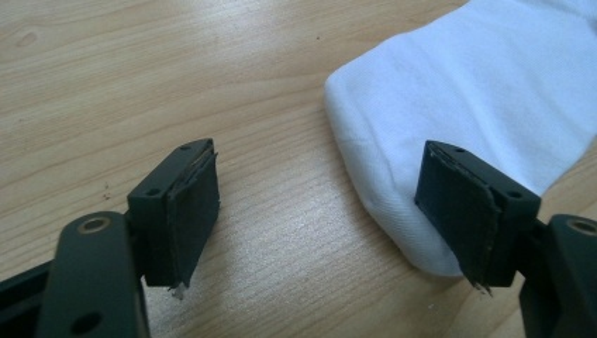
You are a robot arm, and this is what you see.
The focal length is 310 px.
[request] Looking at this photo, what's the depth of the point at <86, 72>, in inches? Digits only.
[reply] 5.0
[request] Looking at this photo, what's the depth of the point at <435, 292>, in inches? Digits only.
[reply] 3.7
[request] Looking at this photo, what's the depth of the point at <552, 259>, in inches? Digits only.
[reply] 2.4
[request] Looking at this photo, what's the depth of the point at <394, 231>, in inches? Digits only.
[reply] 3.6
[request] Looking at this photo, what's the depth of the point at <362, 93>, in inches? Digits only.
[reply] 4.4
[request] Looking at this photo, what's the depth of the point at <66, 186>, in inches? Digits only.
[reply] 4.1
